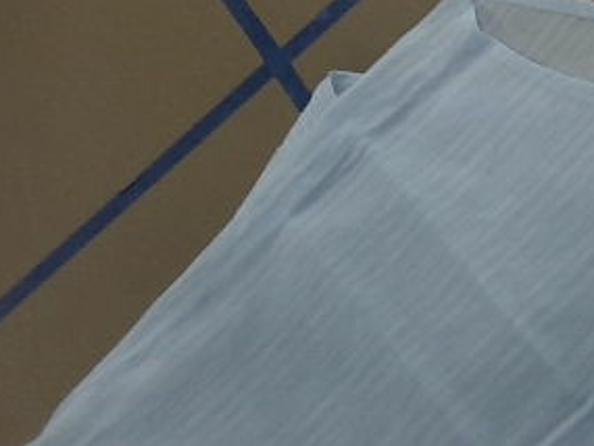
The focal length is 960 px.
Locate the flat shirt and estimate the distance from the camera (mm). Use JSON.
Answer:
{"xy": [565, 305], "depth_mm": 365}

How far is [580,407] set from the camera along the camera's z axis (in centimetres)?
35.5

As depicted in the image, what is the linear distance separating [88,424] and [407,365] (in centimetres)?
15.9

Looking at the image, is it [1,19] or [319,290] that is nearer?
[319,290]

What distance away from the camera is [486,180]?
39.1 cm

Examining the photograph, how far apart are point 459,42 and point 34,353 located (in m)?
0.253

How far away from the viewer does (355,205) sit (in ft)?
1.376

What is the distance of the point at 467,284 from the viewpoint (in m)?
0.386

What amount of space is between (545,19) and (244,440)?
218 mm

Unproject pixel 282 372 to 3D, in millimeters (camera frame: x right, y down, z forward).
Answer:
(-5, 62, 423)

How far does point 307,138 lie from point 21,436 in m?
0.194

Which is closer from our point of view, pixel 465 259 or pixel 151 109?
pixel 465 259

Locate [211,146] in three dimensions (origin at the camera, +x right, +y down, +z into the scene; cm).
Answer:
(-4.0, -3.7, 46.9)

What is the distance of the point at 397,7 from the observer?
43.2cm

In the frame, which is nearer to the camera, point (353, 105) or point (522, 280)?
point (522, 280)

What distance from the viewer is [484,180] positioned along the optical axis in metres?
0.391

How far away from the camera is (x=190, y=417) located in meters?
0.441

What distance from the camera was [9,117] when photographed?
0.538 meters
